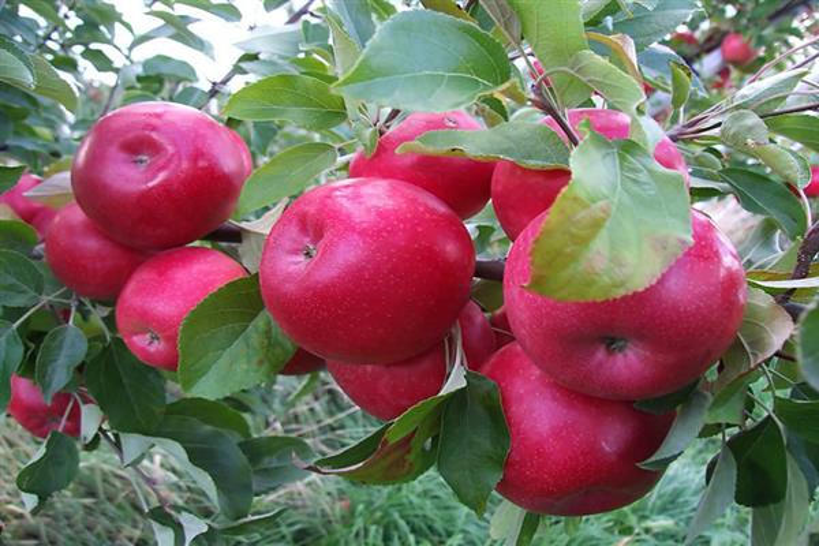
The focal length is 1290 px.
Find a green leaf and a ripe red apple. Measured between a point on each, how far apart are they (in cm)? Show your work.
Green leaf: at (426, 64), depth ~ 43.5 cm
Ripe red apple: at (632, 322), depth ~ 45.8 cm
Difference in the image plane ~ 11.4 cm
Depth difference = 45.8 - 43.5 = 2.3 cm
Total distance = sqrt(difference in the image plane**2 + depth difference**2) = sqrt(11.4**2 + 2.3**2) = 11.6 cm
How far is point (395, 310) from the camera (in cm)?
51.5
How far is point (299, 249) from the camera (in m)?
0.53
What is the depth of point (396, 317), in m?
0.52
